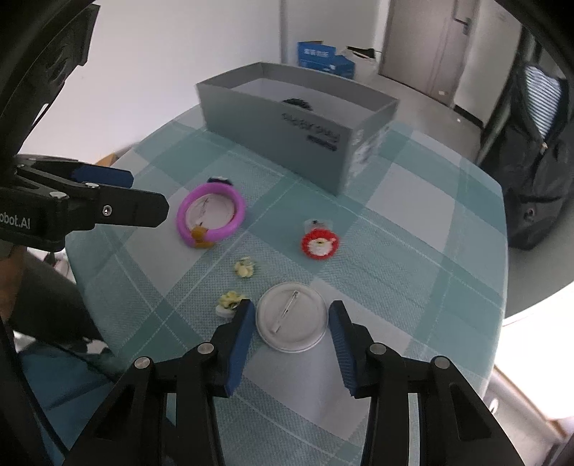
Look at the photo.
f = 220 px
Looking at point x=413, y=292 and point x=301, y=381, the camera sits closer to point x=301, y=381.
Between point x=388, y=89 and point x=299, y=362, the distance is 209 centimeters.
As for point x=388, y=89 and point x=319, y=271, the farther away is point x=388, y=89.
